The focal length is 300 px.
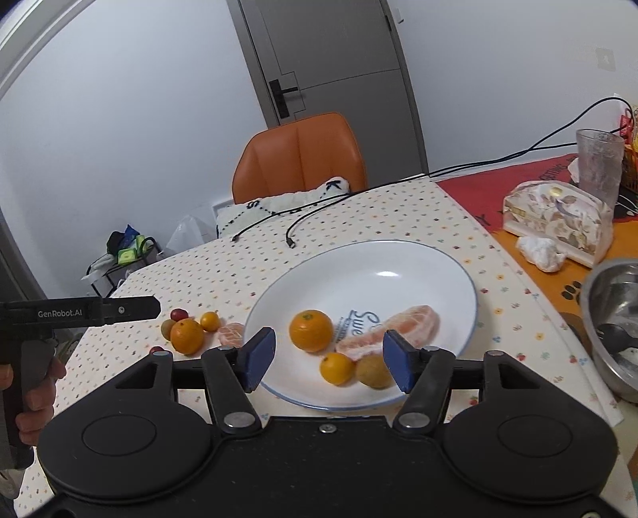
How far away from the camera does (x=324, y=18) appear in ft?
4.17

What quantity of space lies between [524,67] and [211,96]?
5.156 ft

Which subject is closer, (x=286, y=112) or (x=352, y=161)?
(x=352, y=161)

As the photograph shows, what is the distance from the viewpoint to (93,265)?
5.371ft

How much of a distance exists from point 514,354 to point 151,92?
2.03m

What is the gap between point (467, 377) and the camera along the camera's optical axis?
82 mm

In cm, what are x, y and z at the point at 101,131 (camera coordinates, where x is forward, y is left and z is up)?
(140.4, 150.2, 87.4)

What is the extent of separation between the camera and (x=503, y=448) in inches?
1.66

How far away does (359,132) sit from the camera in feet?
5.40

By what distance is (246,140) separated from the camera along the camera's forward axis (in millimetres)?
1611

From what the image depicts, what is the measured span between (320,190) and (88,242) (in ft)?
6.72

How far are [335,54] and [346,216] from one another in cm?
141.5

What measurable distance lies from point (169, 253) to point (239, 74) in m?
1.14

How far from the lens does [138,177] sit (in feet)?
5.29

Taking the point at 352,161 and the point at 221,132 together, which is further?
the point at 221,132

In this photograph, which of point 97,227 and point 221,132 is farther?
point 97,227

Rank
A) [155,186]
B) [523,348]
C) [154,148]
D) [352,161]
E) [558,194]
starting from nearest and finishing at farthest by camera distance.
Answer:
[523,348] → [558,194] → [352,161] → [154,148] → [155,186]

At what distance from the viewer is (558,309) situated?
0.709ft

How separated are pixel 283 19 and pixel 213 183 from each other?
1.10 m

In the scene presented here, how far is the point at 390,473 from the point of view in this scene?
0.138 ft

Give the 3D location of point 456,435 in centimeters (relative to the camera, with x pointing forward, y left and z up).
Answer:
(4.9, -2.6, -3.5)

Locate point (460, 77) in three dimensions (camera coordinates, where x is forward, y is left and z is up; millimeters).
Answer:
(980, -553, 779)

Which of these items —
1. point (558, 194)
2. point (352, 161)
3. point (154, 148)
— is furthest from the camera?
point (154, 148)
